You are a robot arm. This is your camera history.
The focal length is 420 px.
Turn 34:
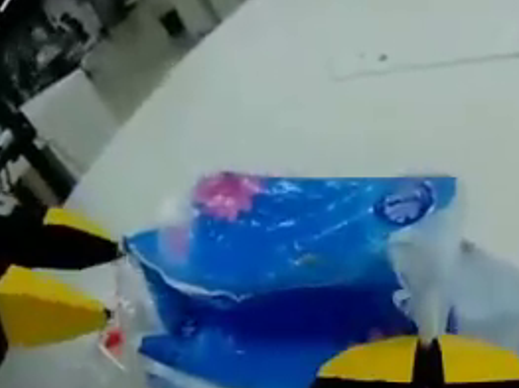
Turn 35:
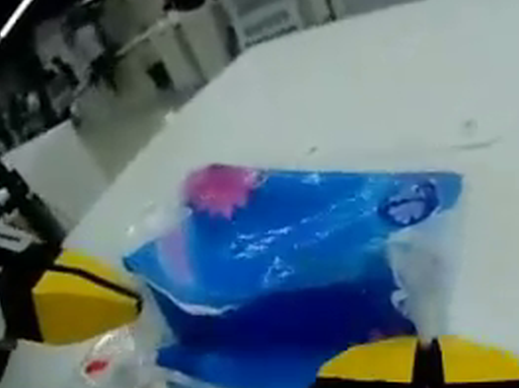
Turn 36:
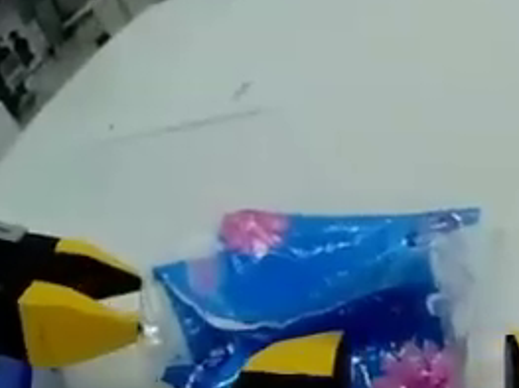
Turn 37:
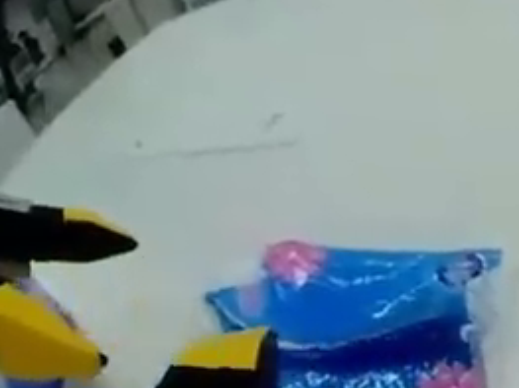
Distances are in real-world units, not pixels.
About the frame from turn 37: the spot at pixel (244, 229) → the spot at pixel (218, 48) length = 447 mm
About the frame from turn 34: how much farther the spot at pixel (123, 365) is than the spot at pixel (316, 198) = 77 mm
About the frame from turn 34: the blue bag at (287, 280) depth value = 145 mm
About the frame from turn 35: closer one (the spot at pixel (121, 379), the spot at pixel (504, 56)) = the spot at pixel (121, 379)
